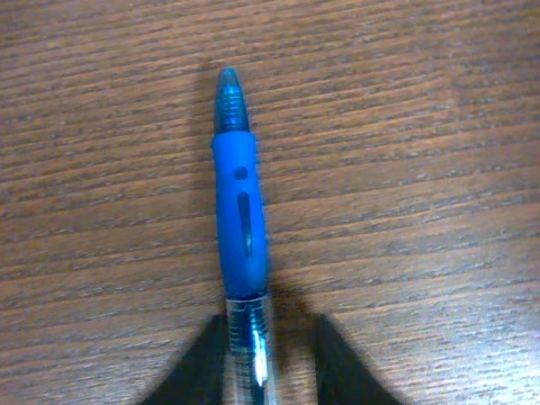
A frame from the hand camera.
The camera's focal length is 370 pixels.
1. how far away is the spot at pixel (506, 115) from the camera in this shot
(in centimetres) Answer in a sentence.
Looking through the camera, the spot at pixel (506, 115) is about 9.7 cm away.
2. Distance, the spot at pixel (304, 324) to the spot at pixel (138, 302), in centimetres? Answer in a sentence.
Taking depth into account, the spot at pixel (304, 324) and the spot at pixel (138, 302) are 4.6 cm apart.
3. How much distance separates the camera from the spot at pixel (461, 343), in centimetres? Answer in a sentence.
From the lens, the spot at pixel (461, 343) is about 9.8 cm away.
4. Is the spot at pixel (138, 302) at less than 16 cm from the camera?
Yep
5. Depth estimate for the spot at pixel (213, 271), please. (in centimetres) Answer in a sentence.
Along the camera's viewing axis, the spot at pixel (213, 271) is 10.1 cm out.
